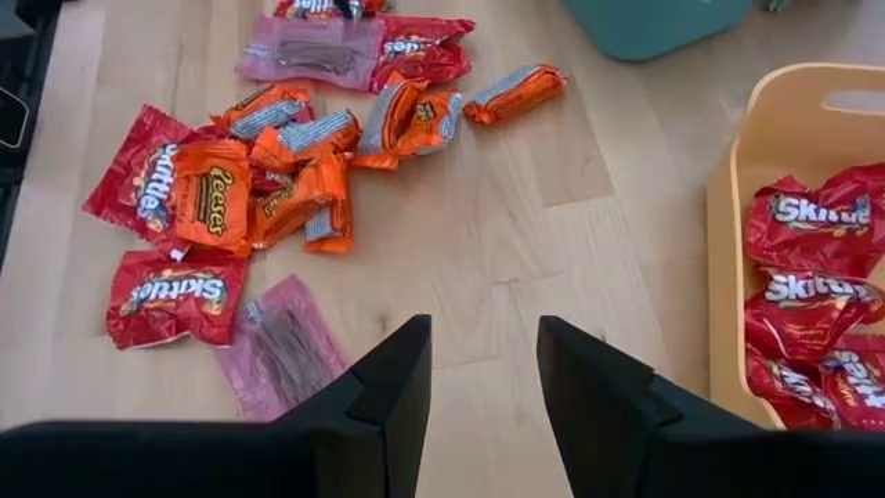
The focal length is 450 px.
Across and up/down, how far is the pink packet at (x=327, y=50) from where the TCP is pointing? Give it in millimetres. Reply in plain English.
The end effector points straight at the pink packet at (x=327, y=50) after shifting 104 millimetres left and 82 millimetres up.
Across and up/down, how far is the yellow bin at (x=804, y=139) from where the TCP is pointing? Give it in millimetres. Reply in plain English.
The end effector points straight at the yellow bin after shifting 202 millimetres right and 27 millimetres up.
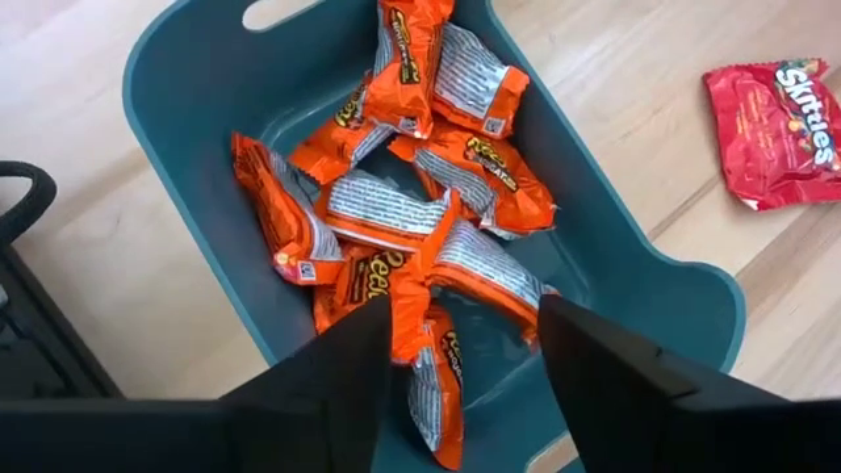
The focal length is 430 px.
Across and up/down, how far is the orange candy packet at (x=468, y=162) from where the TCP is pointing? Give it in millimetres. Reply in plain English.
The end effector points straight at the orange candy packet at (x=468, y=162) after shifting 9 millimetres right and 24 millimetres up.
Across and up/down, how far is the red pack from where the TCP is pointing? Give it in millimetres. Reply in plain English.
The end effector points straight at the red pack after shifting 183 millimetres right and 43 millimetres up.
